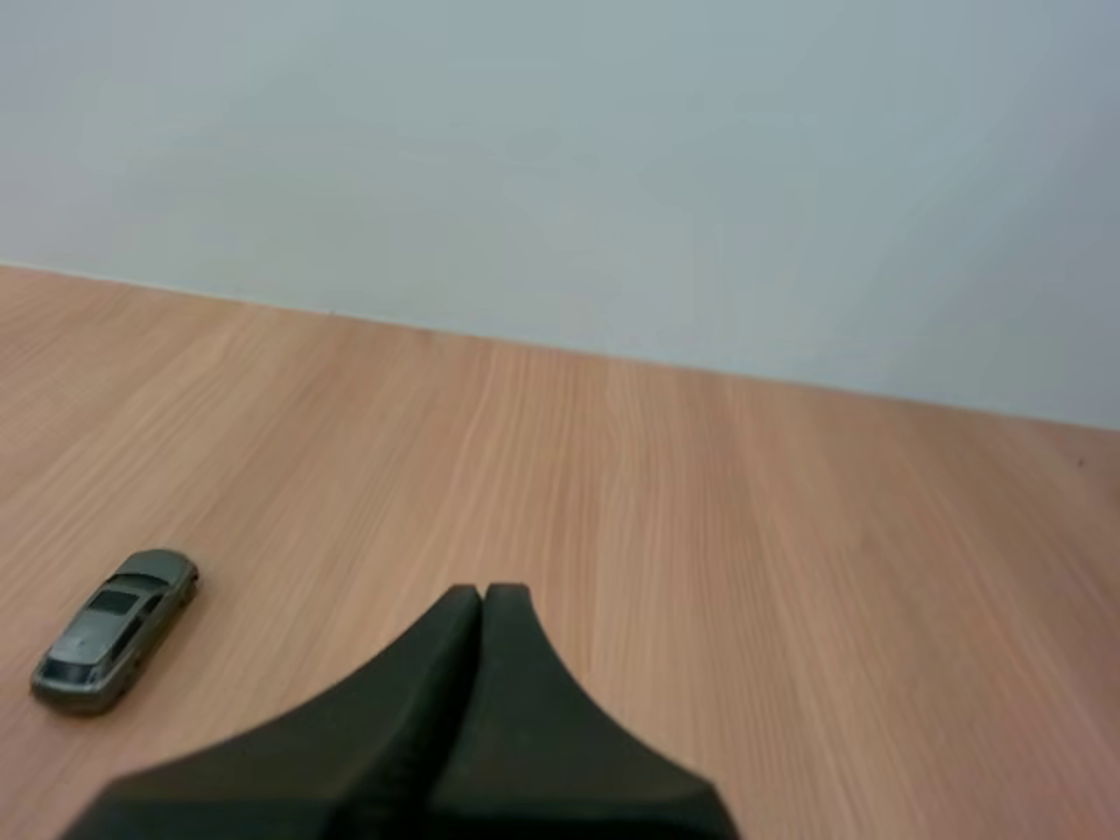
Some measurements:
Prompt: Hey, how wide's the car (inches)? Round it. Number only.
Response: 1

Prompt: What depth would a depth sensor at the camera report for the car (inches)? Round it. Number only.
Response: 9

